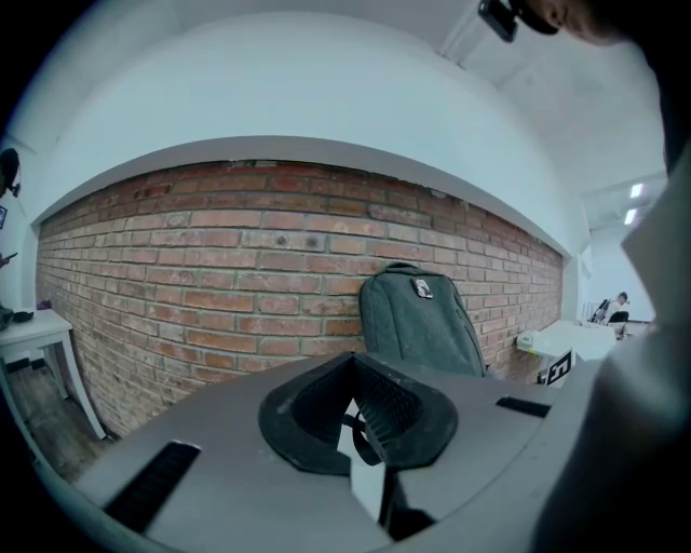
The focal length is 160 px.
Depth estimate for the surface at (293, 327), please. I need it in centimetres. 41.7 cm.
Find the distance between the surface at (245, 379) and the camera. I need it in centimetres. 6.9 cm.
Is the surface at (381, 200) in excess of 70 cm from the lens? Answer yes or no. No.
Quick one: depth of the surface at (220, 160) in centimetres? 37.8 cm.
